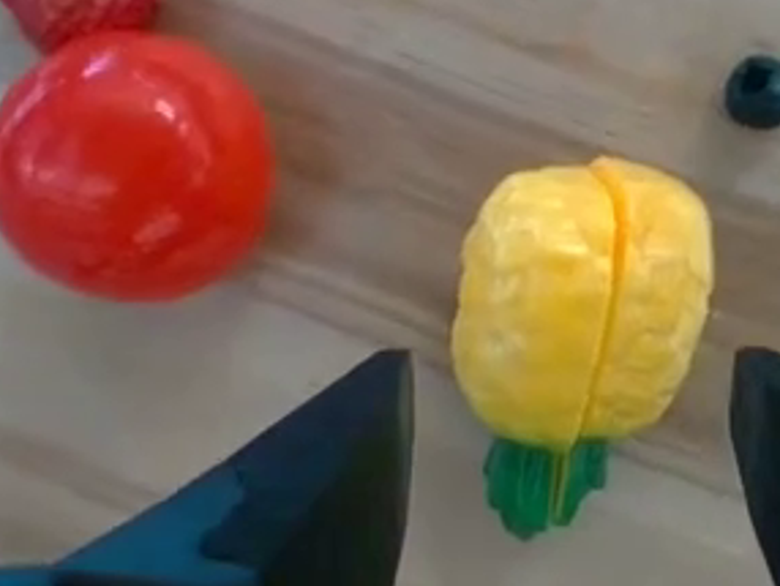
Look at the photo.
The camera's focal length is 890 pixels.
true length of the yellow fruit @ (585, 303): 3.0 in
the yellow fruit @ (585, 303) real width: 1.8 in
